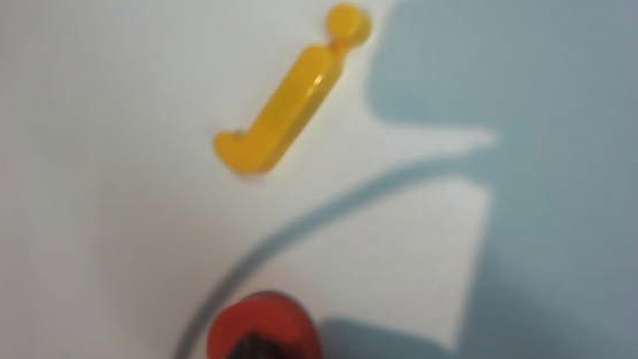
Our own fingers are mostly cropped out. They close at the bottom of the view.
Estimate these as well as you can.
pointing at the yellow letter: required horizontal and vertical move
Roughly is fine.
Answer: 1cm right / 4cm up
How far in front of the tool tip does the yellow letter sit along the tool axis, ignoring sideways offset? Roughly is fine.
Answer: 3cm
